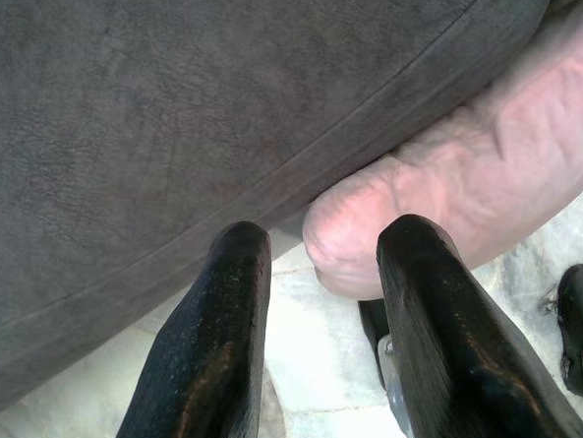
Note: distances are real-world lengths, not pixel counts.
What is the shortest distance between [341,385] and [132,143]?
557 millimetres

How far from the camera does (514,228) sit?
36.1 cm

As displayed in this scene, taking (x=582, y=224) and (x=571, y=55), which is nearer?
(x=571, y=55)

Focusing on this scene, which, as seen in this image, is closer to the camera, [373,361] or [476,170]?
[476,170]

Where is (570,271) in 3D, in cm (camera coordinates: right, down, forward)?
(43.2, 8.1, 61.3)

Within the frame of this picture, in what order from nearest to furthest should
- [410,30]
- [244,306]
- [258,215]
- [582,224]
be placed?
[244,306]
[410,30]
[258,215]
[582,224]

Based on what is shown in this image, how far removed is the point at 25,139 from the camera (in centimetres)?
26.1

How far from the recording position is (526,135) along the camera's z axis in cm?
35.4

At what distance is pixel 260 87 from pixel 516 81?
255 millimetres

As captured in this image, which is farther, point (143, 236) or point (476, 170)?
point (476, 170)

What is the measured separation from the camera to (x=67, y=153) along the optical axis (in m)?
0.260

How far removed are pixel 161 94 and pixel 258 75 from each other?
0.062 m

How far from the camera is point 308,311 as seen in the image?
26.43 inches

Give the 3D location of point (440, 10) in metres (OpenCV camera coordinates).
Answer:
(0.094, -0.132, 0.248)

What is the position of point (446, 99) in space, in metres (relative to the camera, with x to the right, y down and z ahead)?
(0.110, -0.085, 0.280)

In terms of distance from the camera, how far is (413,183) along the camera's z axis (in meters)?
0.364

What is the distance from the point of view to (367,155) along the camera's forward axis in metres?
0.294

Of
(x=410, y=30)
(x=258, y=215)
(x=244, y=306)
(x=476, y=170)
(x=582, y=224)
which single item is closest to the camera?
(x=244, y=306)

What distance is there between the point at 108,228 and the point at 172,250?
0.047 metres

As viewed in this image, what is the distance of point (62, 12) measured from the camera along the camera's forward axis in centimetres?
25.0

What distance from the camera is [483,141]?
0.370 m

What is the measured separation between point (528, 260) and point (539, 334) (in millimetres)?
115

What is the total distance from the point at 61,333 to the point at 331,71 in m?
0.291
